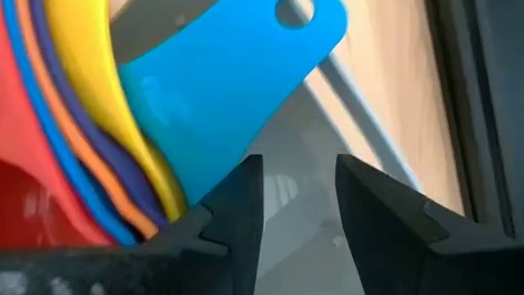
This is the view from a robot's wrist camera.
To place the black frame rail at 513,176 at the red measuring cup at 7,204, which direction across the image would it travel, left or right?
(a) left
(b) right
(a)
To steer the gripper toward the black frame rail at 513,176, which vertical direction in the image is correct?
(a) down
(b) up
(a)
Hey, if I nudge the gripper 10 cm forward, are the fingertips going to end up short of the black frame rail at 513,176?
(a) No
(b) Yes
(a)
